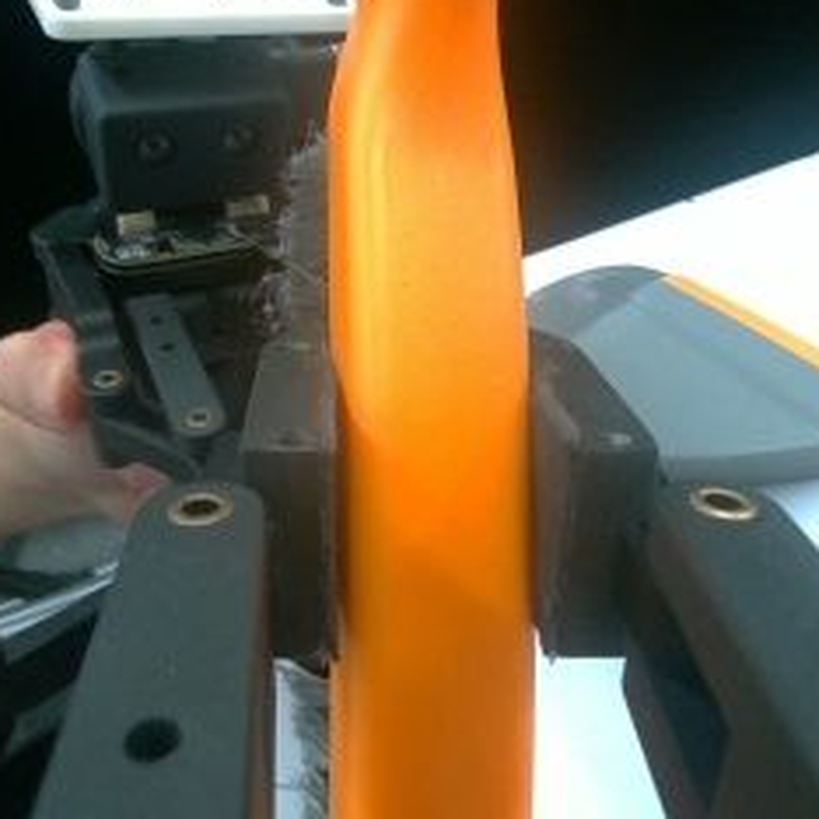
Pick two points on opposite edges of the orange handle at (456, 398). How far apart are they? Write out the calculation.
Physical size ≈ 2.1 cm
Edges: (342, 399), (527, 398)
Size in pixels = √((527 − 342)² + (399 − 398)²) = 185 px
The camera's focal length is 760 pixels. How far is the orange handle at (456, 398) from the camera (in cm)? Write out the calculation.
Distance = focal length × physical size / size in pixels = 760 × 2.1 / 185 = 8.6 cm
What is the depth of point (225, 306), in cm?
18.5
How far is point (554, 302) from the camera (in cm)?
40.8
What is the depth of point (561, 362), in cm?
9.6
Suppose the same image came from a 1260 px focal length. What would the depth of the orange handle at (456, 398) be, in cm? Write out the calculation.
Distance = focal length × physical size / size in pixels = 1260 × 2.1 / 185 = 14.3 cm
